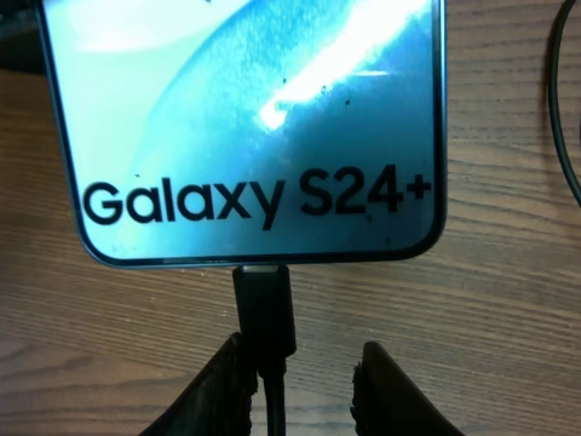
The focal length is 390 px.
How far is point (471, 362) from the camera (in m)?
0.228
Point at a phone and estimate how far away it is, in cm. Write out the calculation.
Pixel: (252, 121)
Endpoints: (62, 133), (446, 133)
Span in pixels = 446 - 62 = 384 px
True span ≈ 7.3 cm
Depth = focal length × true span / span in pixels = 390 × 7.3 / 384 = 7.4 cm
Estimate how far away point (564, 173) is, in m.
0.203
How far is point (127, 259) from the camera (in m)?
0.080
